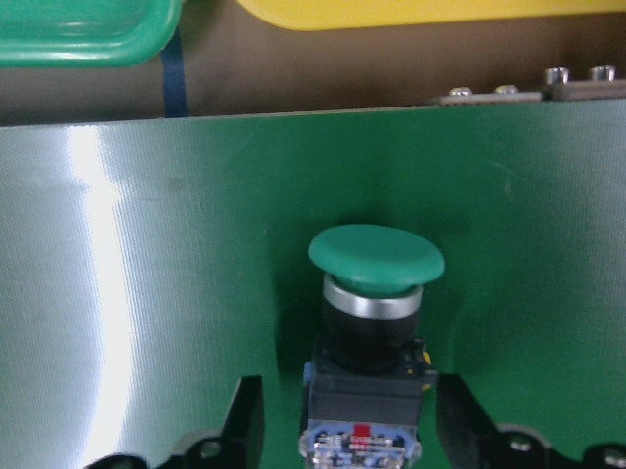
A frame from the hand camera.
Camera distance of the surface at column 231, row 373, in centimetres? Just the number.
15.9
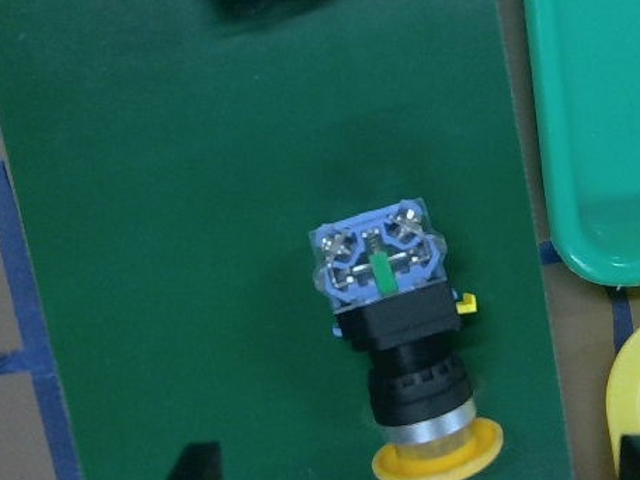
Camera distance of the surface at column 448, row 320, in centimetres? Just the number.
17.7
